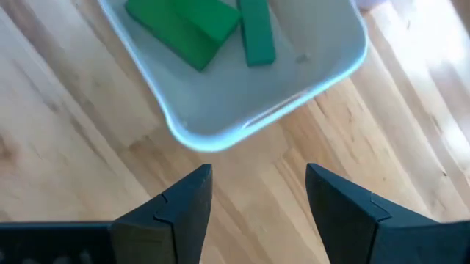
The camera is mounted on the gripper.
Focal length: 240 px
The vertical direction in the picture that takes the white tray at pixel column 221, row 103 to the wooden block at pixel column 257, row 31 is up.
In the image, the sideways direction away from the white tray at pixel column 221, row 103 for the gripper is right.
